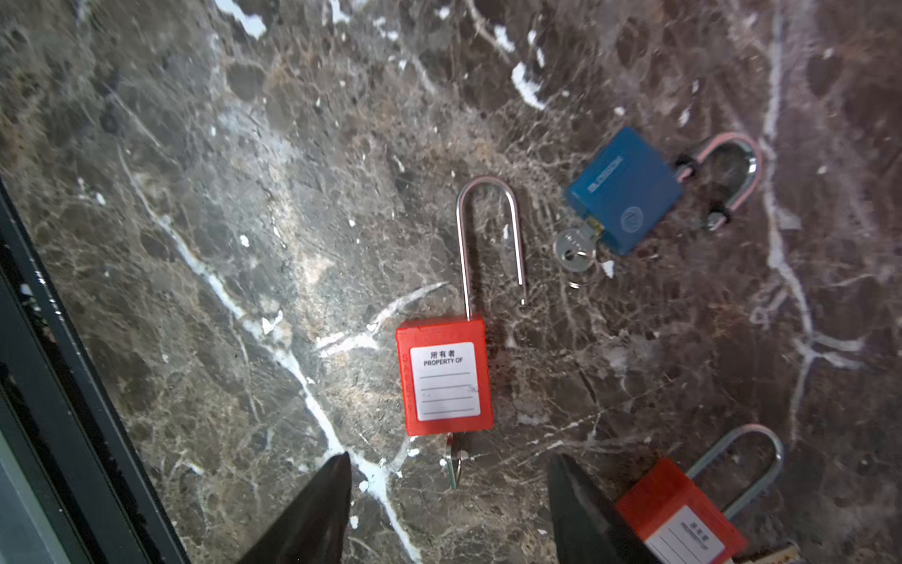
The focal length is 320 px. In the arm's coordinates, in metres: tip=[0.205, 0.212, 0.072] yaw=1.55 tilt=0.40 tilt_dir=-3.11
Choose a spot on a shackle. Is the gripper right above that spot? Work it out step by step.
Shackle: pixel (753, 427)
Going straight down, the gripper lands at: (446, 408)
Offset right in the image ~ 0.138 m
Offset up in the image ~ -0.012 m
Image right, in the arm's axes = (cos(yaw), sin(yaw)) = (cos(1.55), sin(1.55)) = (0.021, 1.000)
Image up, in the arm's axes = (-sin(yaw), cos(yaw)) = (-1.000, 0.021)
Move = offset right * image right + offset up * image up = 0.138 * (0.021, 1.000) + (-0.012) * (-1.000, 0.021) = (0.015, 0.138) m
Goal = tip + move = (0.205, 0.212) + (0.015, 0.138) = (0.220, 0.350) m
Distance to move = sqrt(0.015**2 + 0.138**2) = 0.139 m
Lined up (within 0.02 m)? 0.139 >= 0.02, so no
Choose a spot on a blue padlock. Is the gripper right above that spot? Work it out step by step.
Blue padlock: pixel (627, 189)
Going straight down, the gripper lands at: (446, 408)
Offset right in the image ~ 0.076 m
Offset up in the image ~ 0.087 m
Image right, in the arm's axes = (cos(yaw), sin(yaw)) = (cos(1.55), sin(1.55)) = (0.021, 1.000)
Image up, in the arm's axes = (-sin(yaw), cos(yaw)) = (-1.000, 0.021)
Move = offset right * image right + offset up * image up = 0.076 * (0.021, 1.000) + 0.087 * (-1.000, 0.021) = (-0.085, 0.078) m
Goal = tip + move = (0.205, 0.212) + (-0.085, 0.078) = (0.120, 0.290) m
Distance to move = sqrt((-0.085)**2 + 0.078**2) = 0.115 m
Lined up (within 0.02 m)? 0.115 >= 0.02, so no
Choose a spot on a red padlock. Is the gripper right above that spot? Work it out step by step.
Red padlock: pixel (665, 508)
Going straight down, the gripper lands at: (446, 408)
Offset right in the image ~ 0.097 m
Offset up in the image ~ -0.044 m
Image right, in the arm's axes = (cos(yaw), sin(yaw)) = (cos(1.55), sin(1.55)) = (0.021, 1.000)
Image up, in the arm's axes = (-sin(yaw), cos(yaw)) = (-1.000, 0.021)
Move = offset right * image right + offset up * image up = 0.097 * (0.021, 1.000) + (-0.044) * (-1.000, 0.021) = (0.046, 0.096) m
Goal = tip + move = (0.205, 0.212) + (0.046, 0.096) = (0.251, 0.308) m
Distance to move = sqrt(0.046**2 + 0.096**2) = 0.106 m
Lined up (within 0.02 m)? 0.106 >= 0.02, so no
